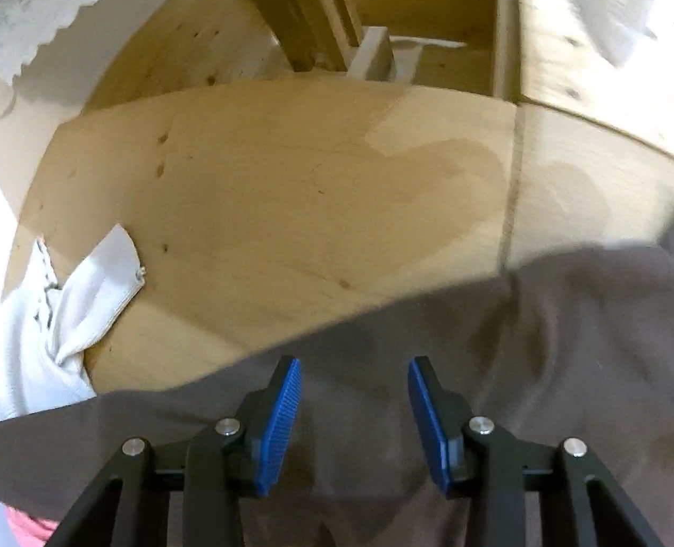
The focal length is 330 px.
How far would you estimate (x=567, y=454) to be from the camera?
5.6 cm

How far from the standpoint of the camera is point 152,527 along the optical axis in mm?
48

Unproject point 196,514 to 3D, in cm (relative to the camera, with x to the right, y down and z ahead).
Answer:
(-2.8, 4.6, 4.7)

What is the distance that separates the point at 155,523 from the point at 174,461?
0.061 feet

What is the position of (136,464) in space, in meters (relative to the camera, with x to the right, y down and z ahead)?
(-0.049, 0.046, 0.059)

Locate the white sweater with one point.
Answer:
(33, 350)

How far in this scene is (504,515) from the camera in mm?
43

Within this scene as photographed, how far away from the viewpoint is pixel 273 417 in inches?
3.28

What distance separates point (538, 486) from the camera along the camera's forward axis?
5.8cm

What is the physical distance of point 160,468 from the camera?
63 millimetres

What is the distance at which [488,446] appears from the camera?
0.06m

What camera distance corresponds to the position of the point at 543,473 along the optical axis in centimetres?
5.7

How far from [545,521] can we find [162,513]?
9.3 cm

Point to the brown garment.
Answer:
(592, 350)
